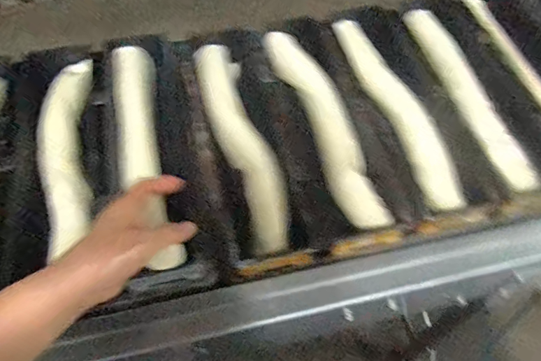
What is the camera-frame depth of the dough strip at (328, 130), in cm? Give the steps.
Edges: (282, 32), (374, 229)
True span across the line of sight: about 29.5 cm
Apparent span = sqrt((374 - 282)^2 + (229 - 32)^2) = 217 px
Focal length: about 420 px
Depth = focal length * true span / apparent span = 420 * 29.5 / 217 = 57.1 cm
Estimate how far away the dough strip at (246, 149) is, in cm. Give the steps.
Edges: (208, 44), (282, 251)
True span across the line of sight: about 29.7 cm
Apparent span = sqrt((282 - 208)^2 + (251 - 44)^2) = 220 px
Depth = focal length * true span / apparent span = 420 * 29.7 / 220 = 56.7 cm
